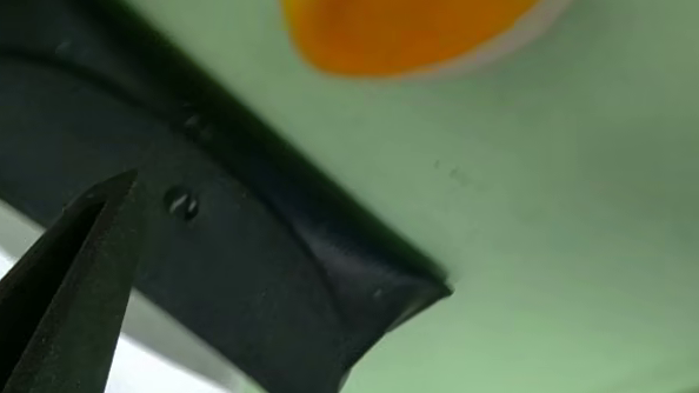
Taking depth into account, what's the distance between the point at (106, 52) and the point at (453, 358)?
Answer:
~6.1 inches
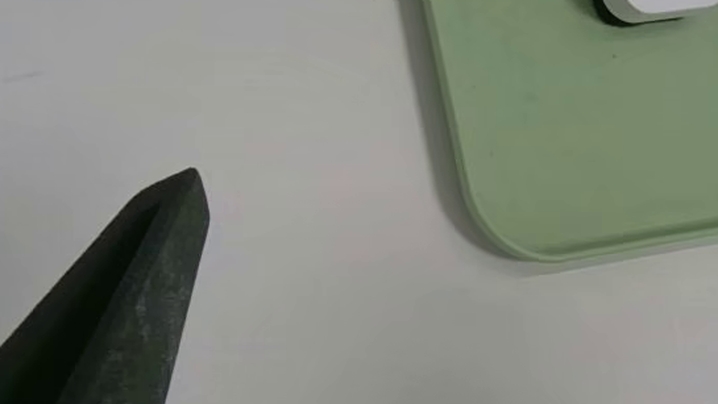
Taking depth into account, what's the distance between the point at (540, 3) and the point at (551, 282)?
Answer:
~4.7 inches
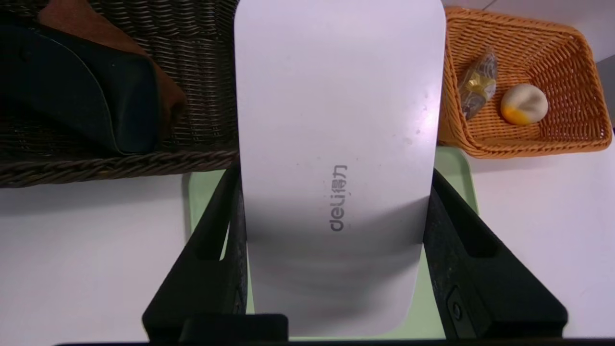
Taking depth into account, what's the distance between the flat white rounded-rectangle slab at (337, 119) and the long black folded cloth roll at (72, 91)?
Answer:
~8.2 inches
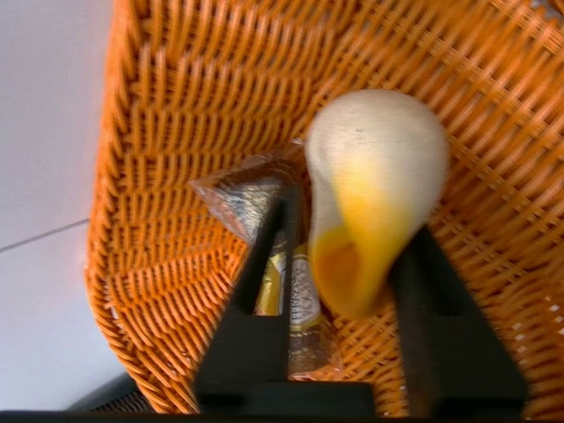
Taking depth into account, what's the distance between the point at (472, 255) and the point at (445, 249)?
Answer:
~0.4 inches
